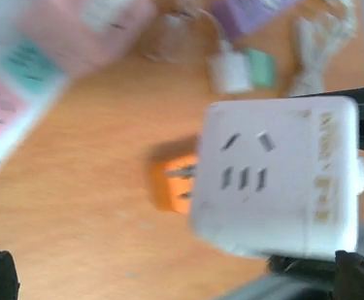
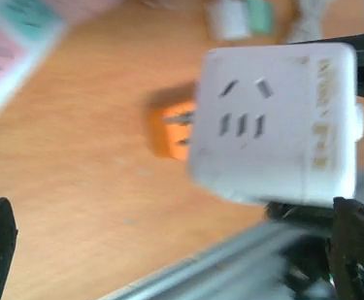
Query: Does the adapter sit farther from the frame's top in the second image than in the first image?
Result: No.
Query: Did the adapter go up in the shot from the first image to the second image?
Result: Yes.
